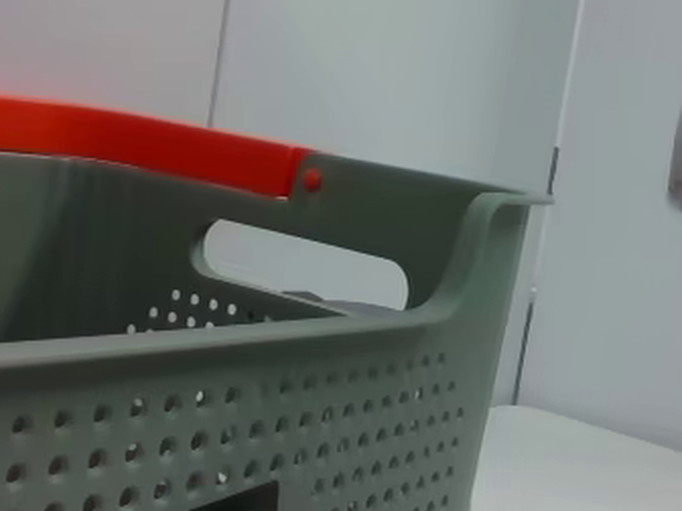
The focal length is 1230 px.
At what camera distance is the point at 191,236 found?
0.545 metres

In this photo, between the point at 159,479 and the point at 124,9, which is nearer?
the point at 159,479

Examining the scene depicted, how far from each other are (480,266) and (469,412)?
0.193ft

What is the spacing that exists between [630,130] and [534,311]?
0.162m

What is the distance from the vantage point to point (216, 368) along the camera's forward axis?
294 millimetres

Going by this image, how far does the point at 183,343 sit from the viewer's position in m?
0.275

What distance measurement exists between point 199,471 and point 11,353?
0.071 metres

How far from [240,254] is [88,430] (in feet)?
1.442

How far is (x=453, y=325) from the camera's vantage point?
0.388 metres

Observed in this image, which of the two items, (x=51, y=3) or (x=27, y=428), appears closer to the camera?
(x=27, y=428)

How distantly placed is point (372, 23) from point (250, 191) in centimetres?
24.5

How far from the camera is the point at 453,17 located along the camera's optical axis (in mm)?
808

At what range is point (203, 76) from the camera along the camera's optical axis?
0.638 m

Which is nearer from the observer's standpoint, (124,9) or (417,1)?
(124,9)

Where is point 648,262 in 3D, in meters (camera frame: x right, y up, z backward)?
(0.233, -0.005, -0.927)

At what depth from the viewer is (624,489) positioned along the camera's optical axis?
0.788 metres

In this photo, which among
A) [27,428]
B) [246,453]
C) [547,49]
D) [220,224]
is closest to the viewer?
[27,428]

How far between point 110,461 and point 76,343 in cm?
3.2

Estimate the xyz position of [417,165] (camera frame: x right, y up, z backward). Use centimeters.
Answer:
(5.0, 6.0, -81.3)

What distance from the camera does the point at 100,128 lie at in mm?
558

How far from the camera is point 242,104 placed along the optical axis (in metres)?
0.664

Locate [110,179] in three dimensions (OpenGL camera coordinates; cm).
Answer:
(-10.3, 3.4, -55.8)

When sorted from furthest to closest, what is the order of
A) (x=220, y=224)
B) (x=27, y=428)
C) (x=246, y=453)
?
(x=220, y=224) → (x=246, y=453) → (x=27, y=428)
